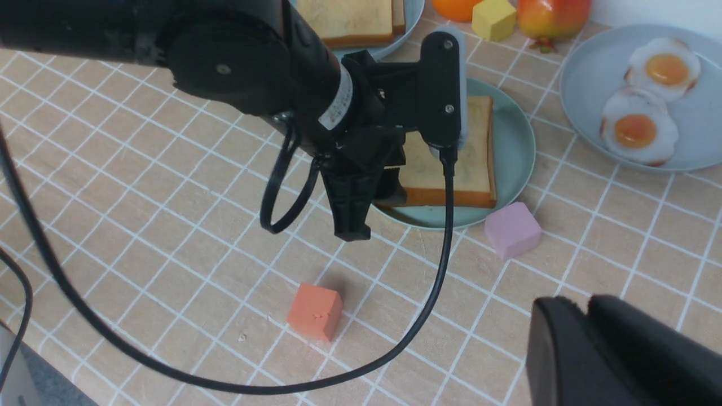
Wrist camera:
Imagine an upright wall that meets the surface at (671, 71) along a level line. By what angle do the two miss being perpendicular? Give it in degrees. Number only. 7
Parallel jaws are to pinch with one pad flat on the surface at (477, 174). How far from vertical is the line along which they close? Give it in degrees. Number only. 4
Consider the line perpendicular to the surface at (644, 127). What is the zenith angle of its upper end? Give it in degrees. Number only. 8
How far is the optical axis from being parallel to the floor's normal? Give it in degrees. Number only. 31
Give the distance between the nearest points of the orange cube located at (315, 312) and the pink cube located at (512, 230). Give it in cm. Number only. 14.2
